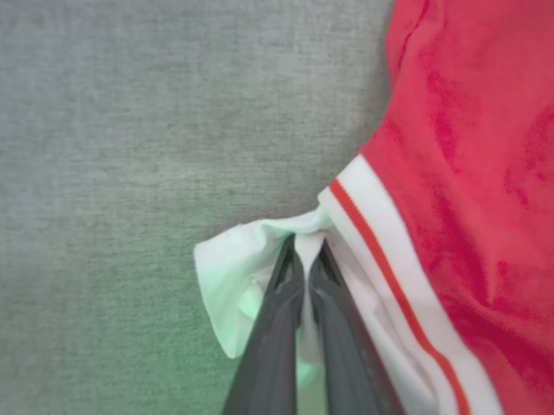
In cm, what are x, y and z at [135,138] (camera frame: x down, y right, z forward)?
(-2.3, -4.6, 9.7)

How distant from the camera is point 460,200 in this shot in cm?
8.6

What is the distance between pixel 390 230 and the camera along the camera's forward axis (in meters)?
0.086

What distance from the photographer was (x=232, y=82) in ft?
0.313

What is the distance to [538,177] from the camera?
0.306 ft

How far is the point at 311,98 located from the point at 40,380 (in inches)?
5.36

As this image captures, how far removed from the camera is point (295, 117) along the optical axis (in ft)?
0.312

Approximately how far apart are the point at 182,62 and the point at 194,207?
1.92 inches

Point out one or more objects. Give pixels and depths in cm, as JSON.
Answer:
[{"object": "bunched white panel", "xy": [228, 277], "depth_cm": 9.1}]

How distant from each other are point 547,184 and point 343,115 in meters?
0.082

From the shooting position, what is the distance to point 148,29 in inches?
3.81

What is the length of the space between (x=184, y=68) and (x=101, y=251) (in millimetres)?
67

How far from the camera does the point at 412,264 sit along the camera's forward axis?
87mm

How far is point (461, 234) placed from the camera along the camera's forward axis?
0.087 m

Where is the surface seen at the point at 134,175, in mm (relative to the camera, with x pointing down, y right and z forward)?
(-11, -47, 98)
